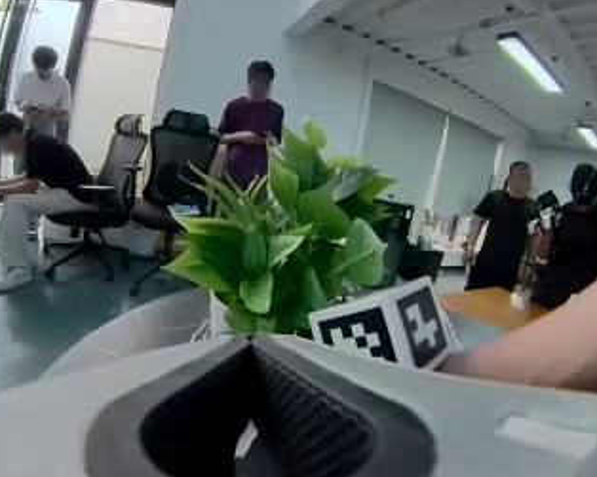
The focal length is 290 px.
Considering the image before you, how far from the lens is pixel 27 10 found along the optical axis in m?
1.57

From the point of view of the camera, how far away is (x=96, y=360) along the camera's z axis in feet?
0.90

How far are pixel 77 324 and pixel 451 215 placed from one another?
5.17 meters

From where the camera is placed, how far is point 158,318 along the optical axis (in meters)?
0.39

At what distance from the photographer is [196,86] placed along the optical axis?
8.098ft

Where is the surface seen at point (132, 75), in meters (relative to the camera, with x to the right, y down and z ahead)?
(-1.710, -1.702, 2.372)

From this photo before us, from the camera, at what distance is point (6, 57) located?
165.7 centimetres

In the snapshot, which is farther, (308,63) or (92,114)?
(308,63)

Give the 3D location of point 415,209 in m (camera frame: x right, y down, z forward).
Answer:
(1.780, -0.405, 4.287)

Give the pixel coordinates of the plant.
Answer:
[278,242]

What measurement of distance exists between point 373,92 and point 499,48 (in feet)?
5.10

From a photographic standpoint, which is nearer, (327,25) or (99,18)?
(99,18)

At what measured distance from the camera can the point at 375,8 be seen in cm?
227.6

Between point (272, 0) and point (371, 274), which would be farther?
point (272, 0)

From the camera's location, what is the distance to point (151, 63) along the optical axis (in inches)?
94.94

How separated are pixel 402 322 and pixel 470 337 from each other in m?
0.46

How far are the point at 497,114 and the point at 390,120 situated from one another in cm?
251.8

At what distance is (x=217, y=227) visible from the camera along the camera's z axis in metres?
0.25
